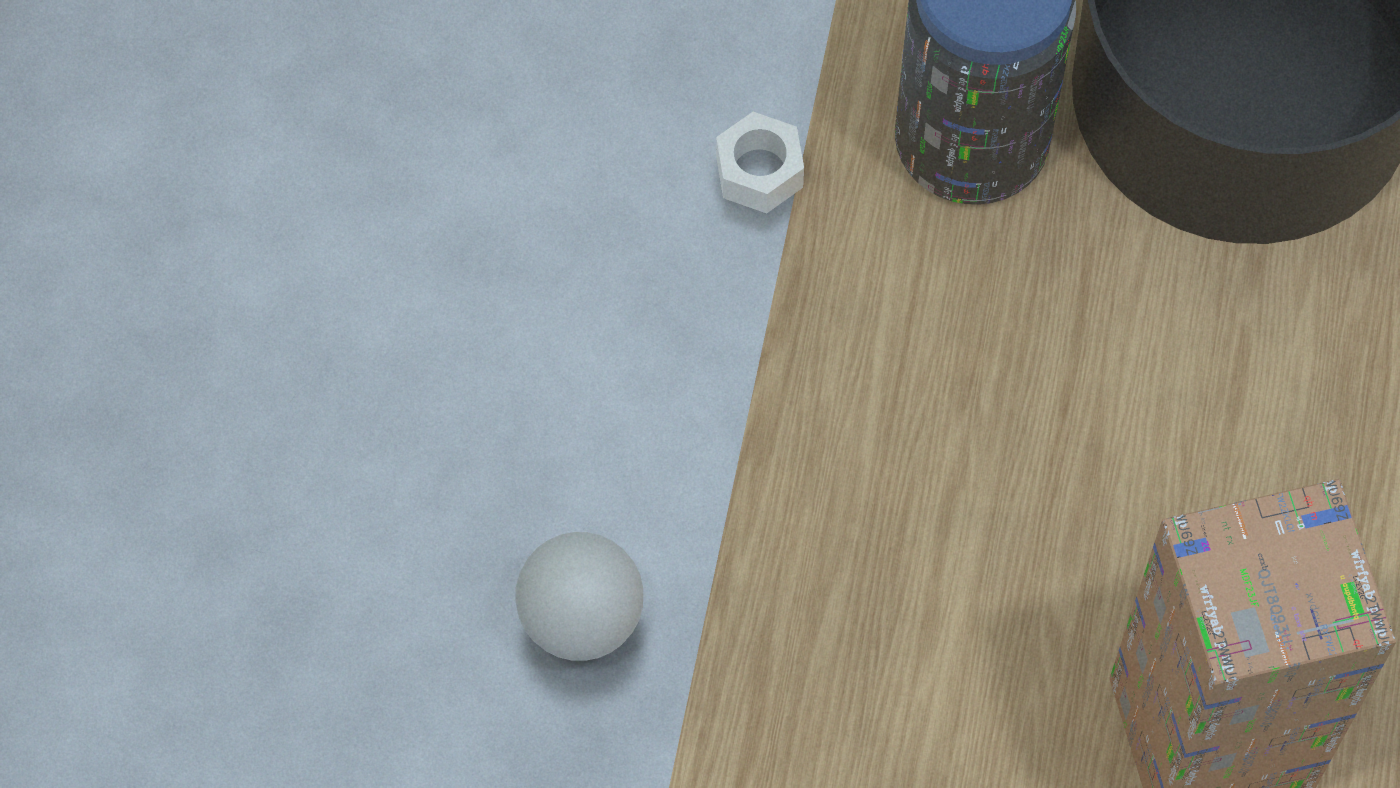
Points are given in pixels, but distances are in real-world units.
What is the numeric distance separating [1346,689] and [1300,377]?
24.8 centimetres

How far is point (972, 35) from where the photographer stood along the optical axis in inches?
57.81

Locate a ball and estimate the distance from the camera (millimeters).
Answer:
[579, 596], 1462 millimeters

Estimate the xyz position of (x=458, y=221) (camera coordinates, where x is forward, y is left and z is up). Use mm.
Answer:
(1597, 114, 82)

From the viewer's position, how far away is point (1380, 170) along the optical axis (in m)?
1.564

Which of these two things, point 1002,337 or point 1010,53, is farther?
point 1002,337

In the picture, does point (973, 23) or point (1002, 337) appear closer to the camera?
point (973, 23)

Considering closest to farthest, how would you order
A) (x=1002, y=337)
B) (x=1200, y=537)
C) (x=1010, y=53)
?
(x=1200, y=537) < (x=1010, y=53) < (x=1002, y=337)

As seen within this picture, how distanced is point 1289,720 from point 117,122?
0.633m

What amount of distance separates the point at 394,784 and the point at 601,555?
137mm

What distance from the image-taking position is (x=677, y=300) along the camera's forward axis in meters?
1.580

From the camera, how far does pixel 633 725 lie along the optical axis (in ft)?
4.908

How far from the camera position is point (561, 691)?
4.929 feet

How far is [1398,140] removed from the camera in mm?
1542

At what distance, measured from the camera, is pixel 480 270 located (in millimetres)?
1587

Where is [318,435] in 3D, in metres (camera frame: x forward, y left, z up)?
(1.553, 0.176, -0.019)

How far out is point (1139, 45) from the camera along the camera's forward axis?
1.630 meters

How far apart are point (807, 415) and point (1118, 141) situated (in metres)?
0.193
